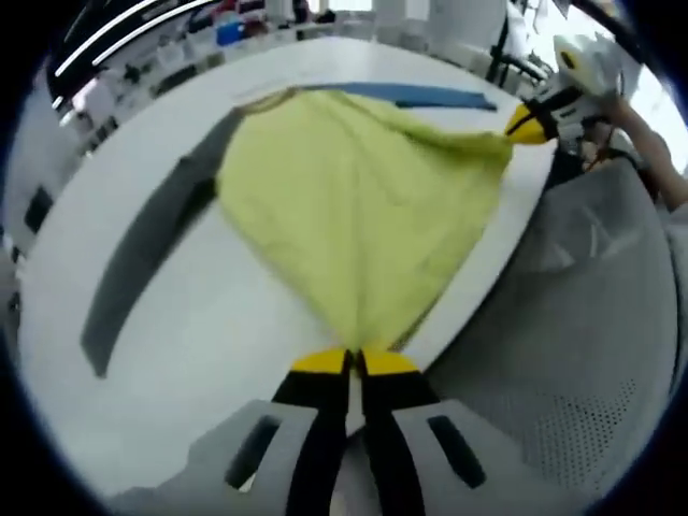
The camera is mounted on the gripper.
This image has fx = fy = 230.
Input: camera to the yellow garment at (355, 204) distance pls
I need it in millimeters. Number only.
Output: 207
Input: what depth is the white table at (204, 333) at
I need it in millimeters. Number only.
Output: 153
Input: Any idea how far the yellow garment at (355, 204) is from the white table at (204, 333) (millimeters)? Number only.
Output: 177
Input: How far is the surface at (370, 139) from where the picture was taken (millimeters)? Number only.
Output: 259
Input: the surface at (181, 171) vs the surface at (203, 400), which is further away
Output: surface at (181, 171)
Input: If I'm looking through this camera, how far away is the surface at (496, 212) (millimeters)? Number only.
Output: 223
Input: depth check: the surface at (419, 88) vs the surface at (511, 174), which is farther
Output: surface at (419, 88)
Input: Looking at this photo, what's the depth of the surface at (219, 163) (millimeters)? Number only.
Output: 246
